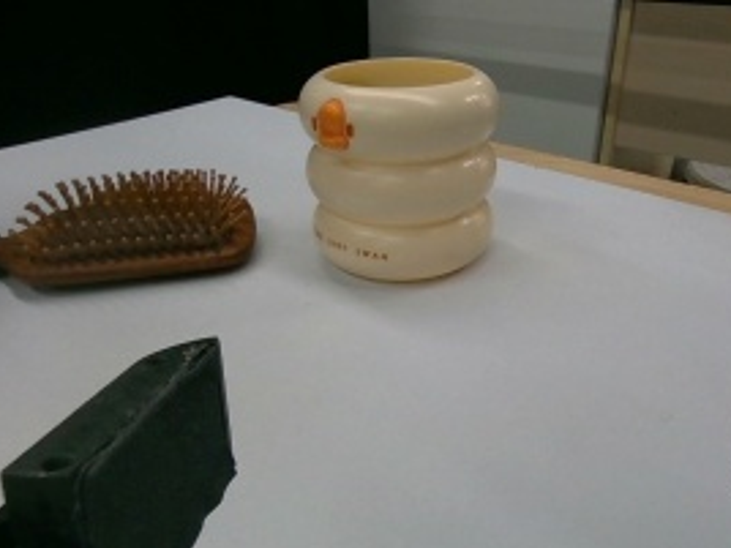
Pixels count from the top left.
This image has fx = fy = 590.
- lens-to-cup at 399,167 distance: 11.2 inches.
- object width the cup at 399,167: 3.8 inches.
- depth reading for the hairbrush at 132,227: 12.8 inches.
